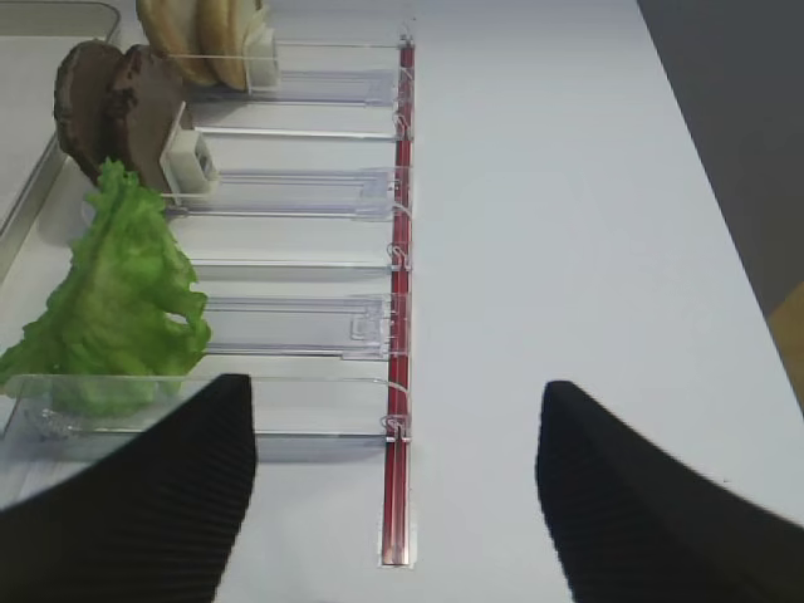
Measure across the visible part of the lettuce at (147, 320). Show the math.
True size ≈ 7.0 cm
Edges: (66, 277), (204, 350)
Apparent size = sqrt((204 - 66)^2 + (350 - 277)^2) = 156 px
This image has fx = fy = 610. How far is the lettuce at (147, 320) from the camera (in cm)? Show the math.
Distance = focal length * true size / apparent size = 610 * 7.0 / 156 = 27.4 cm
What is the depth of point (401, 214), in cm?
39.4
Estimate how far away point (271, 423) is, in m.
0.31
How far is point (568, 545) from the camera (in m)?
0.10
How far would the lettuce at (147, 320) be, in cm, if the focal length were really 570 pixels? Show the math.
Distance = focal length * true size / apparent size = 570 * 7.0 / 156 = 25.6 cm
